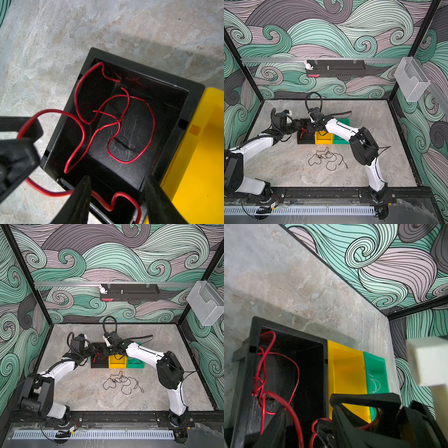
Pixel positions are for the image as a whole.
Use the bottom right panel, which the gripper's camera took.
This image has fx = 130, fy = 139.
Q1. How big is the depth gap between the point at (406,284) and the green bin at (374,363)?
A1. 25.0 centimetres

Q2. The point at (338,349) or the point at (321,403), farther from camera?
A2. the point at (338,349)

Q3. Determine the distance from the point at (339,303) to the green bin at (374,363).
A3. 20.0 centimetres

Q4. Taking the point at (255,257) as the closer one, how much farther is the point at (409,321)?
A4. 58.6 centimetres

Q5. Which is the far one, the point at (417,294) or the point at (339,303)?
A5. the point at (417,294)

